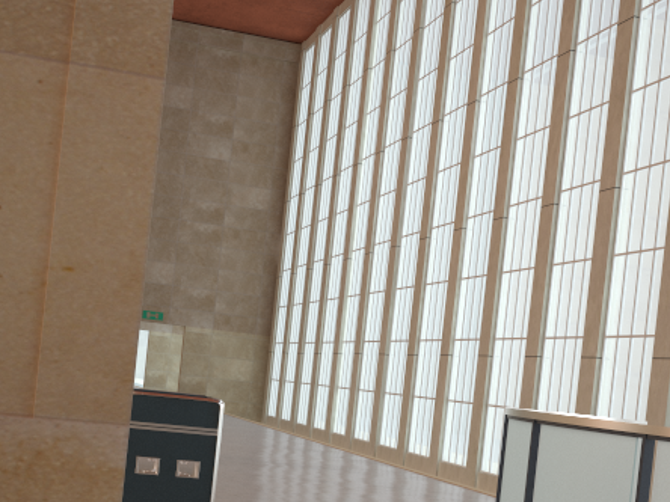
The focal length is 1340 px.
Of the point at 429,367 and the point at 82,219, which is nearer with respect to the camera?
the point at 82,219

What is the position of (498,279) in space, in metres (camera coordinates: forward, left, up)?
(33.52, -4.11, -0.70)

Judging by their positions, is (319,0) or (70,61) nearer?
(70,61)

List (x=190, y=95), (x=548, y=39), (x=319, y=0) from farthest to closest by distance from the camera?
(x=190, y=95)
(x=319, y=0)
(x=548, y=39)

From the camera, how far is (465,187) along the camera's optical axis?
37.0 metres

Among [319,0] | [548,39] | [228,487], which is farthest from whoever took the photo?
[319,0]

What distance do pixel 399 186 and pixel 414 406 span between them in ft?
26.2

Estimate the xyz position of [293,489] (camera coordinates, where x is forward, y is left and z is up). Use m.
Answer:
(22.20, 0.71, -3.97)

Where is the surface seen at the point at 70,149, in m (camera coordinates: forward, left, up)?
(8.10, 1.53, 0.57)

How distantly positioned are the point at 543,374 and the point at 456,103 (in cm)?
1184

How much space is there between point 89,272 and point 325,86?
5059cm

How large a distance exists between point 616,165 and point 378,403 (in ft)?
57.3

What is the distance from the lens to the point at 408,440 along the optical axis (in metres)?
39.4

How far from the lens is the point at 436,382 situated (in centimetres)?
3765

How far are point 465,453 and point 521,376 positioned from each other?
13.2 feet

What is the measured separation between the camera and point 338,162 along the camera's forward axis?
53171 millimetres

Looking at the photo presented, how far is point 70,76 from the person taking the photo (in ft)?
26.7

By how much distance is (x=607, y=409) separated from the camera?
86.6 feet

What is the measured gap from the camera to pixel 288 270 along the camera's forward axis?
61209 millimetres

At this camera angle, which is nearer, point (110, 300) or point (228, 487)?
point (110, 300)

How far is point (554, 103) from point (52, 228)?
2441 centimetres

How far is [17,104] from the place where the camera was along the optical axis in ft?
26.5

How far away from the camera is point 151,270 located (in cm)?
6195
